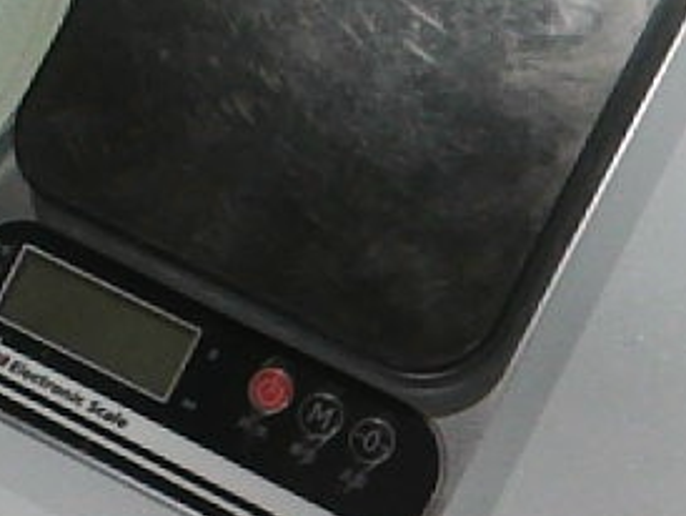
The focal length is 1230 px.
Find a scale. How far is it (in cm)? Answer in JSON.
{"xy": [329, 111], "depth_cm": 30.7}
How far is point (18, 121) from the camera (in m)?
0.317
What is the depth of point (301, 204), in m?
0.305
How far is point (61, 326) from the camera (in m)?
0.322
